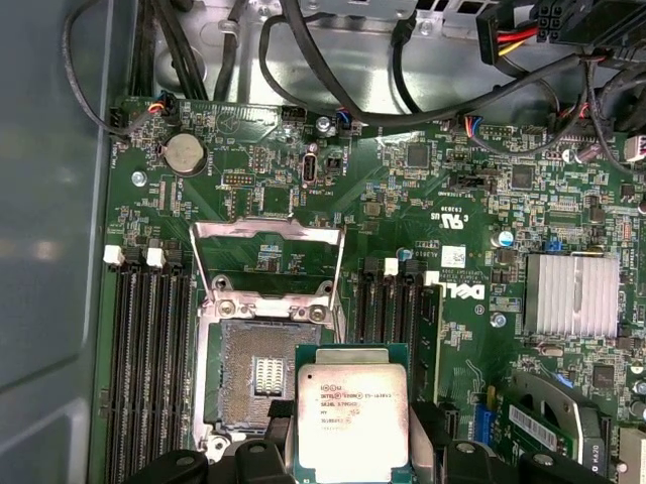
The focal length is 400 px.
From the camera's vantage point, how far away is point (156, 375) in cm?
20.5

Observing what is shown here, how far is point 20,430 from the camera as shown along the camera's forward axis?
0.520ft

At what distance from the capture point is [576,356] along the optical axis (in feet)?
0.709

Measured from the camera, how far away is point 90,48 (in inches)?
7.38

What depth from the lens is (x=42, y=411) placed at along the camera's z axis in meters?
0.171

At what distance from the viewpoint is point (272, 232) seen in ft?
0.684

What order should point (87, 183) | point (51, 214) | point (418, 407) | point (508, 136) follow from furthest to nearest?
point (508, 136) > point (87, 183) > point (51, 214) > point (418, 407)

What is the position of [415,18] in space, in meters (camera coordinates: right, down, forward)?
(0.051, -0.126, 0.217)

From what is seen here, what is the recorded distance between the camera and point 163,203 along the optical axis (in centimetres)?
20.9

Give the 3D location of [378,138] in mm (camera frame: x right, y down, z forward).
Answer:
(29, -59, 214)

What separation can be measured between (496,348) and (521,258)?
1.99 inches

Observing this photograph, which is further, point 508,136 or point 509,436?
point 508,136

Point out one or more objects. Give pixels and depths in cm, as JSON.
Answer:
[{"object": "silver heatsink", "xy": [570, 294], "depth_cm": 20.4}, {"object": "cpu cover", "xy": [267, 230], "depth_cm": 20.6}]

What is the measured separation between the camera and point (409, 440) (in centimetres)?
13.6

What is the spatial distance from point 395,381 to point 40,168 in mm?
161

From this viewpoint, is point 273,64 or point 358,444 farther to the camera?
point 273,64

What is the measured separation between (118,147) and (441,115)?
0.559ft

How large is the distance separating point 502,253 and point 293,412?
141 millimetres
